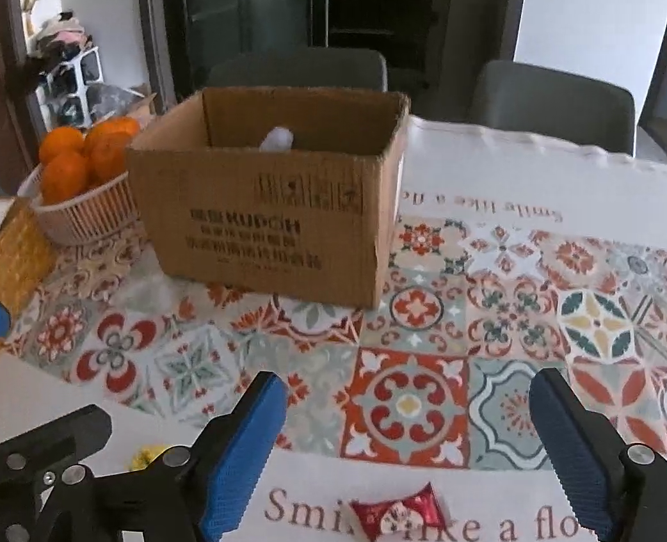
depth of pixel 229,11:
139.3 cm
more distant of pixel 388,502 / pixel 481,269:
pixel 481,269
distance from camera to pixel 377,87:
66.4 cm
